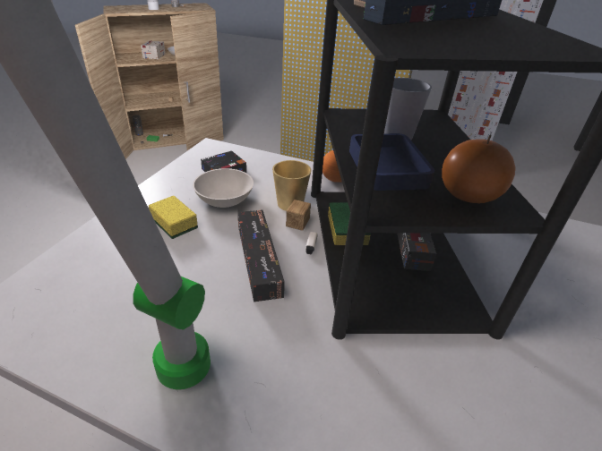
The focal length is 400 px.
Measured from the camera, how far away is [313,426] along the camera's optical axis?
0.48m

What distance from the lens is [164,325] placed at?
1.477 ft

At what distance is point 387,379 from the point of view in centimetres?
53.7

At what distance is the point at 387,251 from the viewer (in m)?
0.73

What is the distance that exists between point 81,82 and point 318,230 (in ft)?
1.89

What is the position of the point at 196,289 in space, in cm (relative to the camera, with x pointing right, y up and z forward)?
(-11.6, -7.1, 44.4)

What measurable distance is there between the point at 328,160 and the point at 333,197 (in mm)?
90

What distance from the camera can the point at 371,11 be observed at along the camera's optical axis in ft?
1.61

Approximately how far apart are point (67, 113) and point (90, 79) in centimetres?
214.1

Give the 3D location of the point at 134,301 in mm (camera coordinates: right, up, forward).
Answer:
(-183, -84, 437)

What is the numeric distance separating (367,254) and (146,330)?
386 millimetres

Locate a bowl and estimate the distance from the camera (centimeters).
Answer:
(223, 187), 88.1 centimeters

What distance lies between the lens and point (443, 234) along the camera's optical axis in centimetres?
78.3

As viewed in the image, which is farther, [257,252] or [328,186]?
[328,186]

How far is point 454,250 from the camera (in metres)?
0.76

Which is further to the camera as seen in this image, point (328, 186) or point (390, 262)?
point (328, 186)

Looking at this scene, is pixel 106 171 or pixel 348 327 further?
pixel 348 327

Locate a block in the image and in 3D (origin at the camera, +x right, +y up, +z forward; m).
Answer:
(297,215), at (-0.006, 0.019, 0.765)

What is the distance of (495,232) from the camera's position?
49.3cm

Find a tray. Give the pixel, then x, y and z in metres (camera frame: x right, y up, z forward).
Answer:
[398, 161], at (0.142, 0.094, 0.604)

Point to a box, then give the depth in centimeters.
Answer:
(223, 162), 93.0 centimeters
